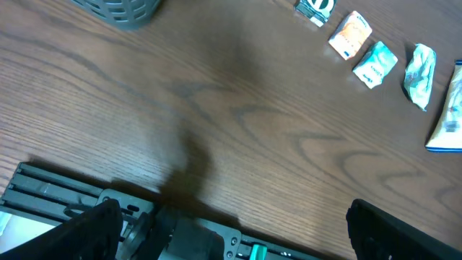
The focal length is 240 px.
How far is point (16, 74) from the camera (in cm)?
30.5
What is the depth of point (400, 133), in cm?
46.7
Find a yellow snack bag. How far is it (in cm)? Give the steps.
Position in the image: (351, 33)
Edge pixels: (338, 51), (364, 19)
Size in the image = √((364 - 338)² + (51 - 19)²) = 41 px
True size ≈ 7.7 cm
Distance = focal length × true size / size in the image = 240 × 7.7 / 41 = 45.1 cm
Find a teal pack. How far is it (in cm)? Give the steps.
Position in the image: (421, 67)
Edge pixels: (414, 103), (425, 45)
Size in the image = √((425 - 414)² + (103 - 45)²) = 59 px
True size ≈ 11.4 cm
Distance = focal length × true size / size in the image = 240 × 11.4 / 59 = 46.4 cm
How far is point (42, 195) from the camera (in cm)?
28.1
